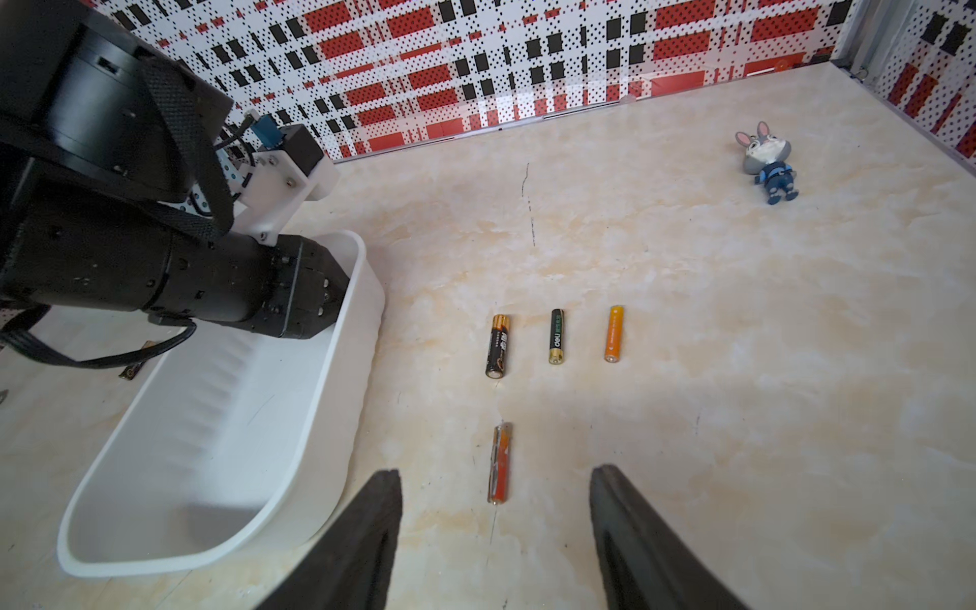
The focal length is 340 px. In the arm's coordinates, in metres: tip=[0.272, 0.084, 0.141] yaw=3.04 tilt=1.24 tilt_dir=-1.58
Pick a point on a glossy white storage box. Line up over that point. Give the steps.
Glossy white storage box: at (215, 475)
Going straight down, the gripper lands at: (552, 573)
Error right in the picture ≈ -0.264 m
Error up in the picture ≈ 0.065 m
Picture right, in the arm's axes = (cos(yaw), sin(yaw)) = (cos(3.04), sin(3.04)) = (-0.995, 0.101)
Picture up, in the arm's axes = (-sin(yaw), cos(yaw)) = (-0.101, -0.995)
Move = error right × picture right + error up × picture up = -0.264 × (-0.995, 0.101) + 0.065 × (-0.101, -0.995) = (0.256, -0.091) m
New position = tip + move = (0.272, 0.084) + (0.256, -0.091) = (0.528, -0.007) m
Distance to move = √(0.256² + (-0.091)²) = 0.272 m
Lined up already (within 0.02 m)? 0.272 ≥ 0.02, so no
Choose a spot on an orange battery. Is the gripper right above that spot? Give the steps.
Orange battery: at (615, 329)
Going straight down, the gripper lands at: (552, 573)
Error right in the picture ≈ 0.066 m
Error up in the picture ≈ 0.137 m
Picture right, in the arm's axes = (cos(yaw), sin(yaw)) = (cos(3.04), sin(3.04)) = (-0.995, 0.101)
Picture up, in the arm's axes = (-sin(yaw), cos(yaw)) = (-0.101, -0.995)
Move = error right × picture right + error up × picture up = 0.066 × (-0.995, 0.101) + 0.137 × (-0.101, -0.995) = (-0.080, -0.130) m
New position = tip + move = (0.272, 0.084) + (-0.080, -0.130) = (0.192, -0.046) m
Distance to move = √((-0.080)² + (-0.130)²) = 0.153 m
Lined up (within 0.02 m)? 0.153 ≥ 0.02, so no
